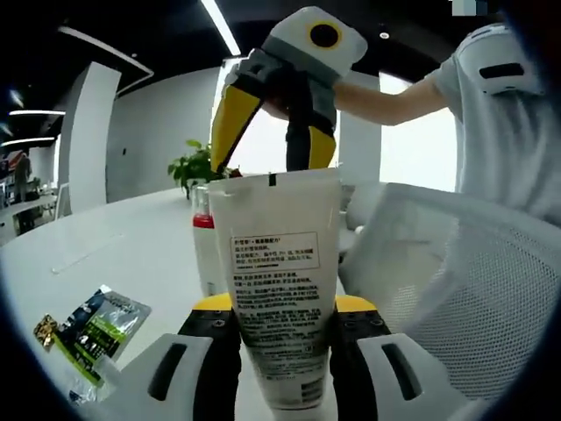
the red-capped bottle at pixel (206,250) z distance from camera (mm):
203
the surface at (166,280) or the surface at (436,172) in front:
surface at (166,280)
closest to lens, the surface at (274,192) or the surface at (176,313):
surface at (274,192)
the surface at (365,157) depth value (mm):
2340
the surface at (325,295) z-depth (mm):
75
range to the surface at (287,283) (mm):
74
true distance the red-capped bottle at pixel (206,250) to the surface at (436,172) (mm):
3387
